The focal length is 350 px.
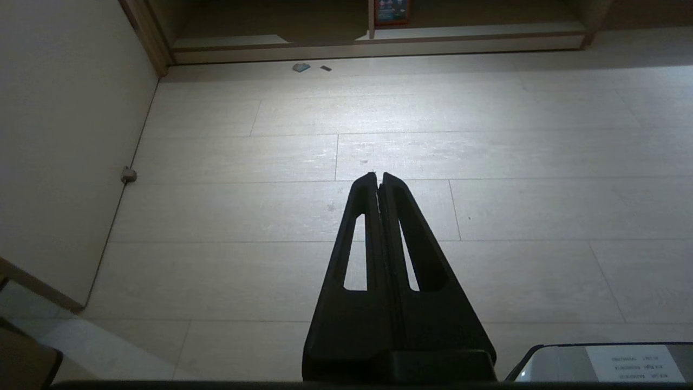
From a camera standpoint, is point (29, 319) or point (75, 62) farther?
point (75, 62)

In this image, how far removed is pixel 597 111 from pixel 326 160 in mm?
870

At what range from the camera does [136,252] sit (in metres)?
0.871

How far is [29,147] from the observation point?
0.712m

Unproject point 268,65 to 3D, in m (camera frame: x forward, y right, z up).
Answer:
(1.373, -0.316, 0.518)

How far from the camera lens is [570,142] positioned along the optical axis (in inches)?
40.49

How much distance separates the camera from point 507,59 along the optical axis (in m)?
1.317

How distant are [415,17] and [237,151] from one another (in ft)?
2.956

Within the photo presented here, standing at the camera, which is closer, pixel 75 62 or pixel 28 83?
pixel 28 83

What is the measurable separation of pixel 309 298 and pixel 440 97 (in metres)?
0.805

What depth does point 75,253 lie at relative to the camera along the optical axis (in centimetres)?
78.6

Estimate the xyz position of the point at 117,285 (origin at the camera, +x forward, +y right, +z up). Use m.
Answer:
(0.818, -0.546, -0.206)

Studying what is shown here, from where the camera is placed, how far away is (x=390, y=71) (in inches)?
51.38

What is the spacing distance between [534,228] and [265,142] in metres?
0.788

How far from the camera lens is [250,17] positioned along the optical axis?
4.862 feet

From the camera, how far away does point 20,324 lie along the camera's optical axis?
30.40 inches

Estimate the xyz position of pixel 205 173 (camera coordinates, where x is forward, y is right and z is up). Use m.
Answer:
(1.027, -0.422, 0.074)

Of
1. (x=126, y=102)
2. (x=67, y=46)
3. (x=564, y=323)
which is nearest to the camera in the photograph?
(x=564, y=323)

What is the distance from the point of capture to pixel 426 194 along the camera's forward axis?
93.5 cm

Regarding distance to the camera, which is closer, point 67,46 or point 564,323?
point 564,323

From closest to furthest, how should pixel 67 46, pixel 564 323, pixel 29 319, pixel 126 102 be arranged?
pixel 564 323 → pixel 29 319 → pixel 67 46 → pixel 126 102

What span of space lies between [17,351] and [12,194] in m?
0.293

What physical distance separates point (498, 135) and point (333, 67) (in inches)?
25.98
